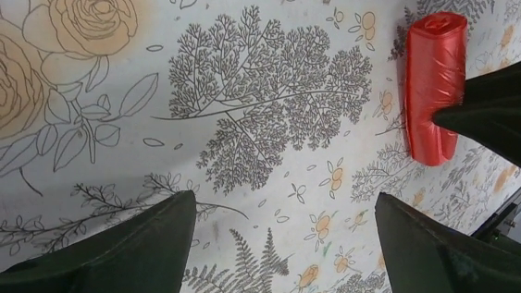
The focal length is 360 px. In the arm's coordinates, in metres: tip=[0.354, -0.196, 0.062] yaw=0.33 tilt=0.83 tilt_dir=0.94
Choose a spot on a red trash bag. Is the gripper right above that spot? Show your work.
Red trash bag: at (437, 38)
Going straight down, the gripper lands at: (229, 166)
Gap right in the picture ≈ 0.126 m
Gap up in the picture ≈ 0.054 m
Picture right, in the arm's axes = (cos(yaw), sin(yaw)) = (cos(0.33), sin(0.33)) = (0.946, 0.324)
Picture up, in the arm's axes = (-sin(yaw), cos(yaw)) = (-0.324, 0.946)
Move = gap right * picture right + gap up * picture up = 0.126 * (0.946, 0.324) + 0.054 * (-0.324, 0.946) = (0.102, 0.092) m
Goal = tip + move = (0.354, -0.196) + (0.102, 0.092) = (0.456, -0.104) m
Distance to move = sqrt(0.102^2 + 0.092^2) = 0.137 m
Lined up (within 0.02 m)? 0.137 >= 0.02, so no
